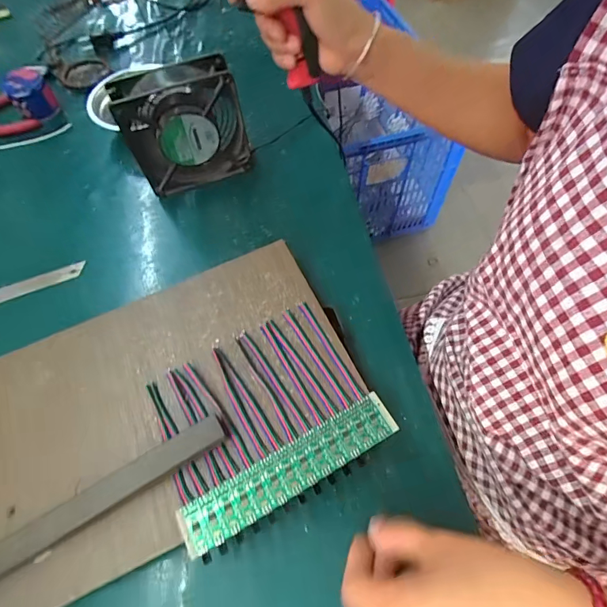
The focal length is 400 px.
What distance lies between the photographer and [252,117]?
53.4 centimetres

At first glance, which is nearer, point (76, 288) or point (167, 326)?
point (167, 326)

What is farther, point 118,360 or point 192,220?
point 192,220

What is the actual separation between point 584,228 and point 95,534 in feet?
1.184

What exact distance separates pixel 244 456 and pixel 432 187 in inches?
41.23

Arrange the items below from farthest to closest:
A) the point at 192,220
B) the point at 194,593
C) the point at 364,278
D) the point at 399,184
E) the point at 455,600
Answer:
the point at 399,184
the point at 192,220
the point at 364,278
the point at 194,593
the point at 455,600

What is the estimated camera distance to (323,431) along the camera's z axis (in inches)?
11.58

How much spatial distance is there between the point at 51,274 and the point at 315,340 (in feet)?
0.963

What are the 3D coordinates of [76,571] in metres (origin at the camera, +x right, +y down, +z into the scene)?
(-0.152, 0.180, 0.265)

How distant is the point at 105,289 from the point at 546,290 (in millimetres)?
391

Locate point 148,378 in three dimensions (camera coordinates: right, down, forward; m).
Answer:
(-0.127, 0.061, 0.323)

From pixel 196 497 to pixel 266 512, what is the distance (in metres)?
0.051

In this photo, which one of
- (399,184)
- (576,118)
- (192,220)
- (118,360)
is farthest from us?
(399,184)

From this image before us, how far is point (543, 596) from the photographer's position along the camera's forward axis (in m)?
0.192

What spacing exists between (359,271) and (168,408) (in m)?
0.220

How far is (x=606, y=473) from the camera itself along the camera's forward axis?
0.238m

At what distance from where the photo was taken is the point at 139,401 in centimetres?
31.6

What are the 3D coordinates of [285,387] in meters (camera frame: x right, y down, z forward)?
(-0.014, 0.067, 0.313)

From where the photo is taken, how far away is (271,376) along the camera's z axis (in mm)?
317

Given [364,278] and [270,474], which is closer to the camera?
[270,474]

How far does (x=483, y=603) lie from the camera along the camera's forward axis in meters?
0.195

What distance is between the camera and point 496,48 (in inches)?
85.46

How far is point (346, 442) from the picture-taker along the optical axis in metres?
0.290
